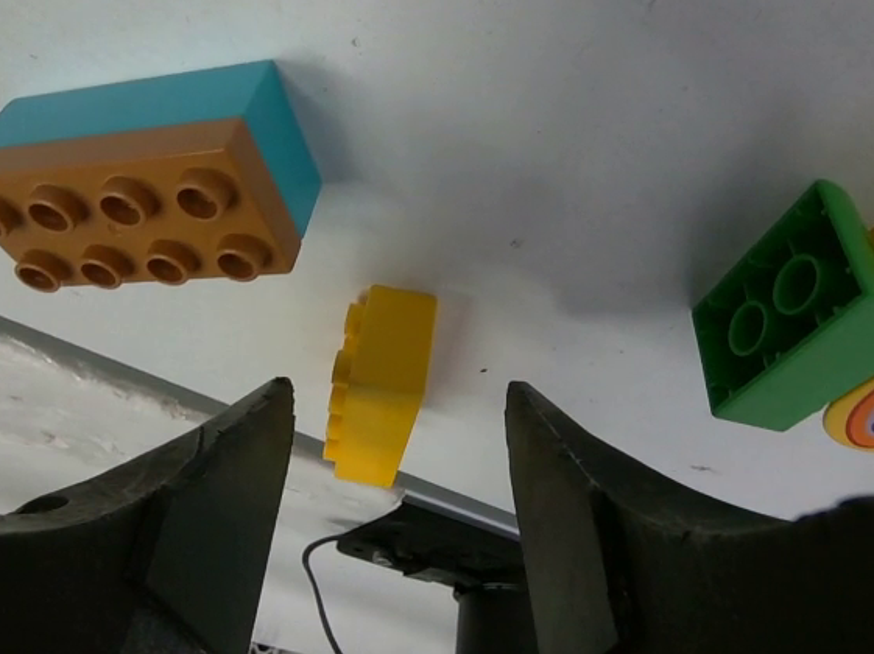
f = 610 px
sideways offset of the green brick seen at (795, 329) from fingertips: right 3.3 in
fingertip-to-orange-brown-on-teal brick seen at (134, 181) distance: 2.9 in
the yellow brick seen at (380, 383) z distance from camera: 6.1 in
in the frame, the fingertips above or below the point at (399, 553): above
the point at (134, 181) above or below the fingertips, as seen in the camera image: above
